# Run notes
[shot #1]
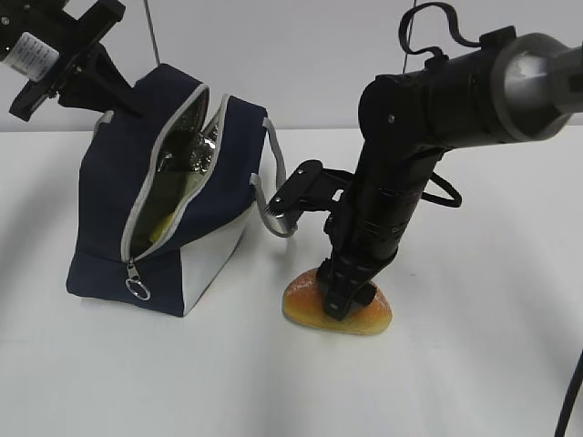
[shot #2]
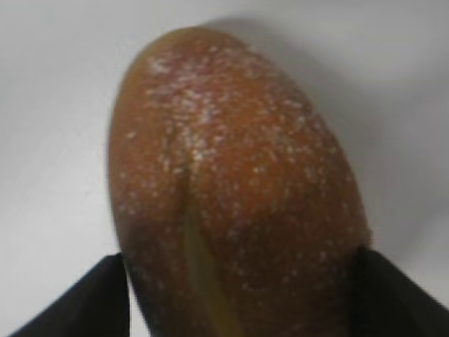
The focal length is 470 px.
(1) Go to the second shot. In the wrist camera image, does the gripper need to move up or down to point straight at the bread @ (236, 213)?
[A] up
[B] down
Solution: [A] up
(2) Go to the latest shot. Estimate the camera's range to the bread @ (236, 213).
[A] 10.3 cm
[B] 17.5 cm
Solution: [A] 10.3 cm
